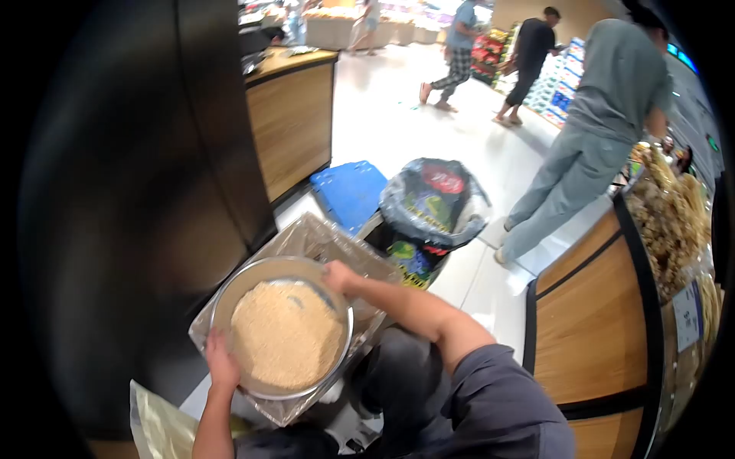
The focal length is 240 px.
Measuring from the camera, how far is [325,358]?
19.72 inches

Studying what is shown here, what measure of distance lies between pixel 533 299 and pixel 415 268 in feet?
2.927

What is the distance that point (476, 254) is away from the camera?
1141 millimetres

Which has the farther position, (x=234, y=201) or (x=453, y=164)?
(x=453, y=164)

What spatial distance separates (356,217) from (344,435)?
918 millimetres

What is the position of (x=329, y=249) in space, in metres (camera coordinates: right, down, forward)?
(-0.132, 0.062, 0.721)

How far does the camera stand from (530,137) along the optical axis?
253.3cm

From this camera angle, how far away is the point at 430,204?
717mm

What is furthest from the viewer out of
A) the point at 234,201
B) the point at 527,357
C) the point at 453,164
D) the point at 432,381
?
the point at 527,357

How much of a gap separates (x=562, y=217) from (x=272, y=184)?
4.327 ft

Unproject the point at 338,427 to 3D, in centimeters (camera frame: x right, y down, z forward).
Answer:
(-11.9, 70.2, 60.6)

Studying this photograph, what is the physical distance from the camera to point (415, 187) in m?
0.660

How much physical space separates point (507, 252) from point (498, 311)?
0.323m

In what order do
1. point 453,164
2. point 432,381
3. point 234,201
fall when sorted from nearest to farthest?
point 432,381
point 234,201
point 453,164

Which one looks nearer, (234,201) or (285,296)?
(234,201)

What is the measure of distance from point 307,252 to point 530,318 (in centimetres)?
110.8

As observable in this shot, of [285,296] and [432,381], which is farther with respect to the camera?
[285,296]

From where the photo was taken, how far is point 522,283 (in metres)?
1.043

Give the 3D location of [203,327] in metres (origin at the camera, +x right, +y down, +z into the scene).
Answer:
(-0.451, 0.260, 0.463)

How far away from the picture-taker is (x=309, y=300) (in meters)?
0.620

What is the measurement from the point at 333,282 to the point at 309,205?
75.0cm

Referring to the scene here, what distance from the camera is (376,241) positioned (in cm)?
70.6

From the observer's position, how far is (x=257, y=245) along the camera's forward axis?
0.601m
